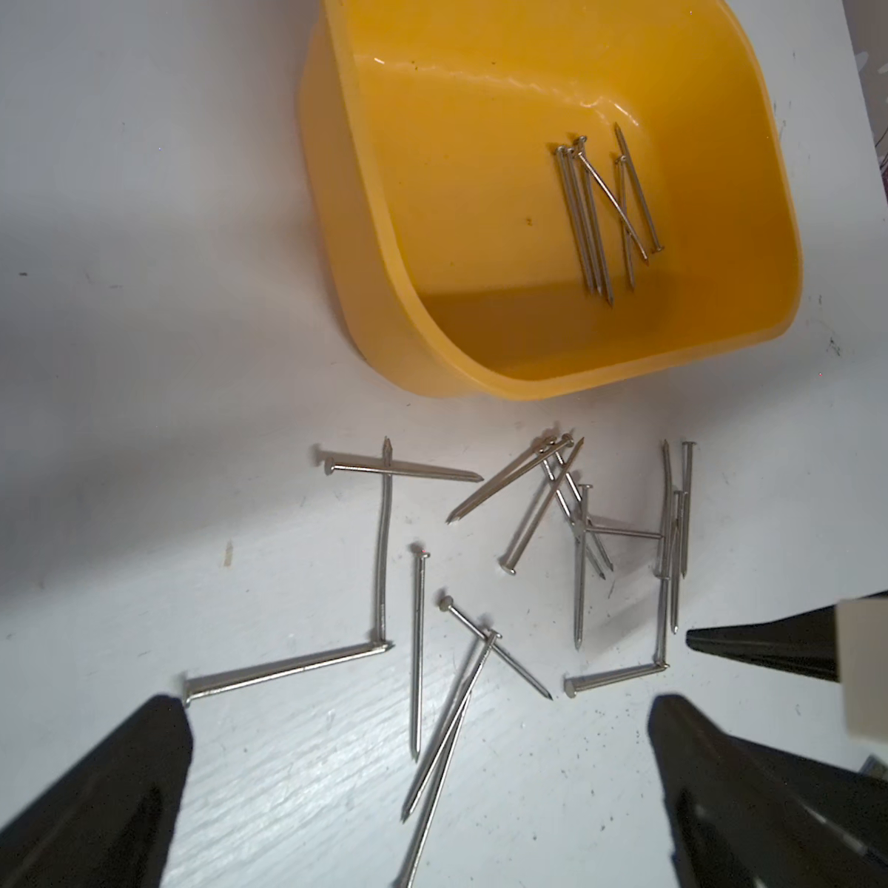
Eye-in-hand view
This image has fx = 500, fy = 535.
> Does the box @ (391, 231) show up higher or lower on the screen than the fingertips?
Higher.
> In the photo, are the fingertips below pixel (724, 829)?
No.
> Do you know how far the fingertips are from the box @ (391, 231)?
Roughly 11.1 centimeters.
